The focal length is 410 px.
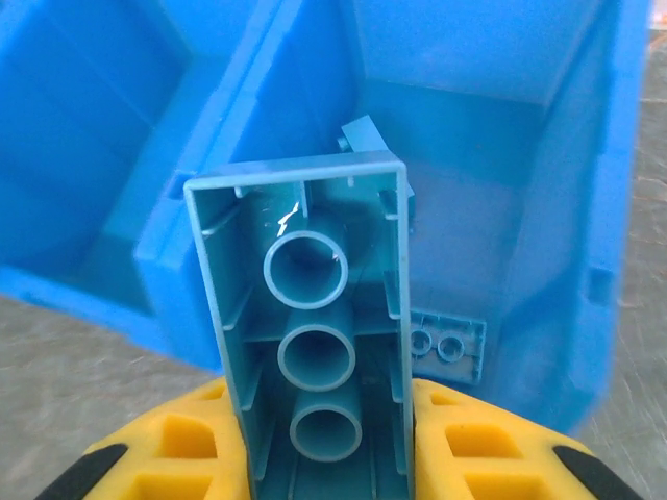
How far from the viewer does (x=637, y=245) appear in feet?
0.764

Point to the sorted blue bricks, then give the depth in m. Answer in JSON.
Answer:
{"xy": [448, 345], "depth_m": 0.208}

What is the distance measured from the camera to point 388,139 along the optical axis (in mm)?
281

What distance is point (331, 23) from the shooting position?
0.223 meters

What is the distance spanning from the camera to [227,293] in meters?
0.073

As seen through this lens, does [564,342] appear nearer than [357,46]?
Yes

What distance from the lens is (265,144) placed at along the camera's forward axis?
0.611 feet

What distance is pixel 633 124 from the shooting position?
0.140 m

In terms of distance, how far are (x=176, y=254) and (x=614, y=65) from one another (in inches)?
7.01

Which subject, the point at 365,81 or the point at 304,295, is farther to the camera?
the point at 365,81

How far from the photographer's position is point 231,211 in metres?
0.073

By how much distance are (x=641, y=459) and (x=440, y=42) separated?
0.251 metres

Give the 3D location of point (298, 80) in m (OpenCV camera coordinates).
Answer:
(-0.020, -0.083, 0.203)

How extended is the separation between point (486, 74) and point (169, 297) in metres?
0.232

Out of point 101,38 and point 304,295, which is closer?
point 304,295

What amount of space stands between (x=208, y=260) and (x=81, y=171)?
257 millimetres

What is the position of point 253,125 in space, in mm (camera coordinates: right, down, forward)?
(-36, -52, 173)

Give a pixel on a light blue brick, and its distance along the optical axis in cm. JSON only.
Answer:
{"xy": [314, 314], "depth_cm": 7.5}

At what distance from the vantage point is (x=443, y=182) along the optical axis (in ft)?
0.864
